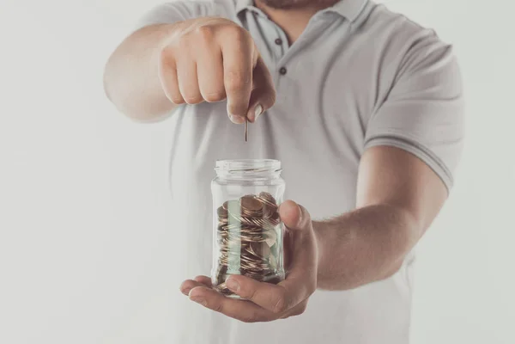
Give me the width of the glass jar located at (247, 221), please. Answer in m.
About 0.071 meters, judging by the image.
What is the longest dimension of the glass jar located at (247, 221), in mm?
It comes to about 140 millimeters.
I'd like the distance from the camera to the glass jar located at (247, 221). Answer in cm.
Approximately 84.0 centimeters.
